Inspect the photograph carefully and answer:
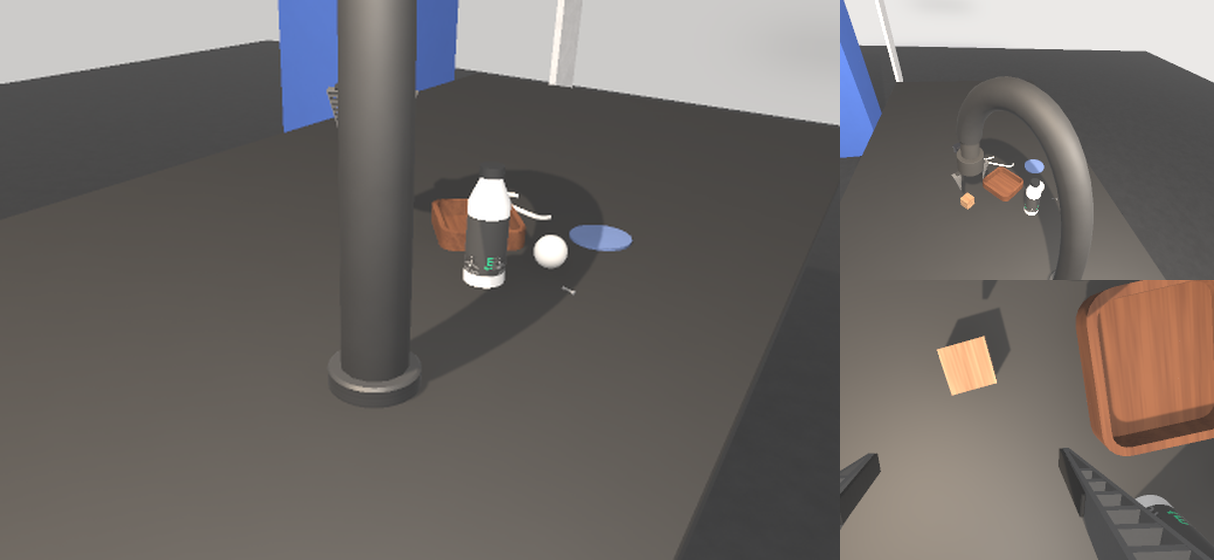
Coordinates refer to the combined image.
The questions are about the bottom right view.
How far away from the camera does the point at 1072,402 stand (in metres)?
0.240

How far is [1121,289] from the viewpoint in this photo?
189 millimetres

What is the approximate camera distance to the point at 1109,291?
0.189 m

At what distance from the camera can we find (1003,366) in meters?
0.221

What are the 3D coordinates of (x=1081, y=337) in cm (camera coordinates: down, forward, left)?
(-6.6, 21.1, -4.2)

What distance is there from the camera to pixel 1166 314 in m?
0.223

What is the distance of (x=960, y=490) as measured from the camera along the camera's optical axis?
0.829ft

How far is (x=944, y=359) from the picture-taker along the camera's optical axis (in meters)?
0.180

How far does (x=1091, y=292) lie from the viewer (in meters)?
0.212

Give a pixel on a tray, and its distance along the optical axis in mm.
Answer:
(1166, 359), 235 mm

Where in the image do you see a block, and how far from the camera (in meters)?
(968, 365), 0.184 meters
